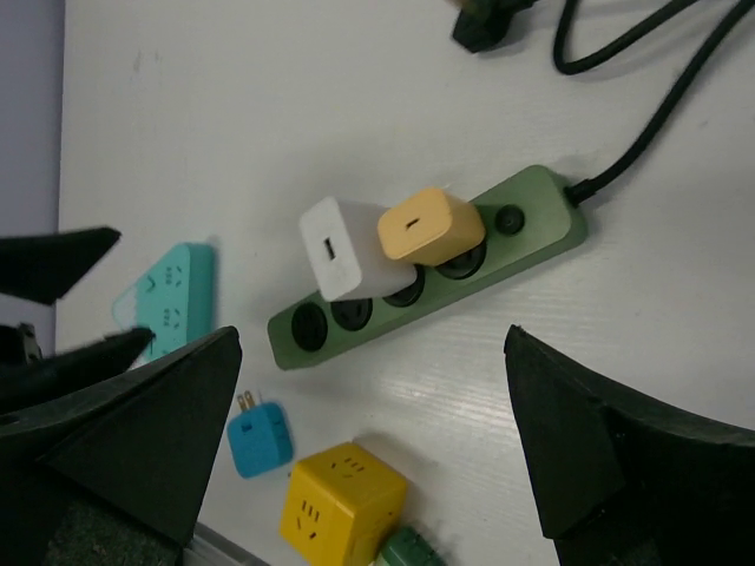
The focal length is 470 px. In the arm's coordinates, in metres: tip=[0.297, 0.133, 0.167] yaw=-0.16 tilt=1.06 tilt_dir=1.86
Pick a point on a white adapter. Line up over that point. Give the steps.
White adapter: at (352, 268)
Going straight down, the gripper lands at: (544, 319)
Offset right in the image ≈ -0.069 m
Offset up in the image ≈ 0.028 m
Image right, in the arm's axes = (cos(yaw), sin(yaw)) = (cos(-0.16), sin(-0.16)) = (0.987, -0.159)
Image up, in the arm's axes = (-sin(yaw), cos(yaw)) = (0.159, 0.987)
Move = offset right × image right + offset up × image up = -0.069 × (0.987, -0.159) + 0.028 × (0.159, 0.987) = (-0.064, 0.039) m
New position = tip + move = (0.297, 0.133) + (-0.064, 0.039) = (0.233, 0.172) m
Length of the move = √((-0.064)² + 0.039²) = 0.075 m
Already lined up (within 0.02 m)? 0.075 ≥ 0.02, so no
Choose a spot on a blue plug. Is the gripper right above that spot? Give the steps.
Blue plug: at (257, 433)
Going straight down, the gripper lands at: (544, 319)
Offset right in the image ≈ -0.244 m
Offset up in the image ≈ -0.106 m
Image right, in the arm's axes = (cos(yaw), sin(yaw)) = (cos(-0.16), sin(-0.16)) = (0.987, -0.159)
Image up, in the arm's axes = (-sin(yaw), cos(yaw)) = (0.159, 0.987)
Move = offset right × image right + offset up × image up = -0.244 × (0.987, -0.159) + (-0.106) × (0.159, 0.987) = (-0.258, -0.066) m
New position = tip + move = (0.297, 0.133) + (-0.258, -0.066) = (0.039, 0.067) m
Length of the move = √((-0.258)² + (-0.066)²) = 0.266 m
Lined up (within 0.02 m)? 0.266 ≥ 0.02, so no
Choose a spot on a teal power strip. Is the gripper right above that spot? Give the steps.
Teal power strip: at (171, 300)
Going straight down, the gripper lands at: (544, 319)
Offset right in the image ≈ -0.354 m
Offset up in the image ≈ 0.010 m
Image right, in the arm's axes = (cos(yaw), sin(yaw)) = (cos(-0.16), sin(-0.16)) = (0.987, -0.159)
Image up, in the arm's axes = (-sin(yaw), cos(yaw)) = (0.159, 0.987)
Move = offset right × image right + offset up × image up = -0.354 × (0.987, -0.159) + 0.010 × (0.159, 0.987) = (-0.348, 0.066) m
New position = tip + move = (0.297, 0.133) + (-0.348, 0.066) = (-0.051, 0.199) m
Length of the move = √((-0.348)² + 0.066²) = 0.354 m
Lined up (within 0.02 m)? 0.354 ≥ 0.02, so no
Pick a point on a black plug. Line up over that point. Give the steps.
Black plug: at (484, 22)
Going straight down, the gripper lands at: (544, 319)
Offset right in the image ≈ -0.020 m
Offset up in the image ≈ 0.171 m
Image right, in the arm's axes = (cos(yaw), sin(yaw)) = (cos(-0.16), sin(-0.16)) = (0.987, -0.159)
Image up, in the arm's axes = (-sin(yaw), cos(yaw)) = (0.159, 0.987)
Move = offset right × image right + offset up × image up = -0.020 × (0.987, -0.159) + 0.171 × (0.159, 0.987) = (0.007, 0.172) m
New position = tip + move = (0.297, 0.133) + (0.007, 0.172) = (0.304, 0.305) m
Length of the move = √(0.007² + 0.172²) = 0.172 m
Already lined up (within 0.02 m)? 0.172 ≥ 0.02, so no
